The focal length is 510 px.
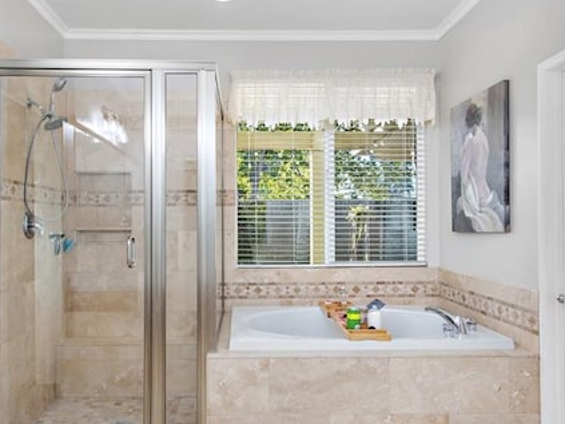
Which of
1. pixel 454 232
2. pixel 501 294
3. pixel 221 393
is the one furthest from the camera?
pixel 454 232

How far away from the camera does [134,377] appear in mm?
2401

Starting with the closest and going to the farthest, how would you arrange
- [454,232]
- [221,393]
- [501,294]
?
[221,393] < [501,294] < [454,232]

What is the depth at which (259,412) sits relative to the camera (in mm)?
2339

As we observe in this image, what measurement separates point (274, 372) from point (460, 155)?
1760 mm

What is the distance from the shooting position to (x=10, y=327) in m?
2.38

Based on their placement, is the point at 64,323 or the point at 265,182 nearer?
the point at 64,323

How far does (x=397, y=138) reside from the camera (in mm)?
3707

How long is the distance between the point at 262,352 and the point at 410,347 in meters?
0.72

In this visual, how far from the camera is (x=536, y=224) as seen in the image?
98.1 inches

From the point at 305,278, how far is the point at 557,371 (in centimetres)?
164

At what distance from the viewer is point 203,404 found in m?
2.38

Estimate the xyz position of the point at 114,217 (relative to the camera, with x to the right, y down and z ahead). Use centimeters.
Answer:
(-82, 3, 242)

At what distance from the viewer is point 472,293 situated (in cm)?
311

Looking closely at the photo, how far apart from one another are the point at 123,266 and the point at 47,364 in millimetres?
639

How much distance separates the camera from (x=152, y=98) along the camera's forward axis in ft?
7.95

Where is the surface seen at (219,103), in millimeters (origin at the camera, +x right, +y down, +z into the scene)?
(-389, -662, 3108)

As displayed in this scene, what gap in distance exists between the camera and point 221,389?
2.33 metres

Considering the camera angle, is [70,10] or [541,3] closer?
[541,3]

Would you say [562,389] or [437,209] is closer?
[562,389]

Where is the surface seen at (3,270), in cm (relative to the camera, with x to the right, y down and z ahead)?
(-135, 29, 236)

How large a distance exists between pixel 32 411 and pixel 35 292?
58cm

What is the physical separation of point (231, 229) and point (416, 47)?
5.92 ft
